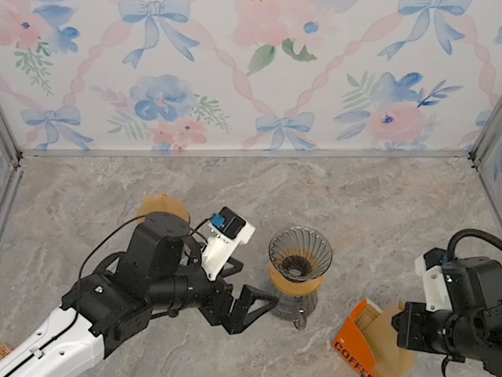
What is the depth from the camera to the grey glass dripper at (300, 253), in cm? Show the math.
Actual span ~ 10.7 cm
Edges: (300, 225), (300, 281)
Span in pixels = 281 - 225 = 56 px
Focal length ~ 490 px
Distance = focal length * actual span / span in pixels = 490 * 10.7 / 56 = 93.6 cm
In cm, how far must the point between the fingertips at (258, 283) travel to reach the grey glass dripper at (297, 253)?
20.1
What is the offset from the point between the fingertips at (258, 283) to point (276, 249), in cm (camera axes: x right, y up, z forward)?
4.4, 3.6, 14.5
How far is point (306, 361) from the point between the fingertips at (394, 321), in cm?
20.1
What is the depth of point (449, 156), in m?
1.277
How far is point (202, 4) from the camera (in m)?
0.983
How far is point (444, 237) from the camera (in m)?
1.091
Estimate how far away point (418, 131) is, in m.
1.251
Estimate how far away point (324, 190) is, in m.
1.182
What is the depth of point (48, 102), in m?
1.161
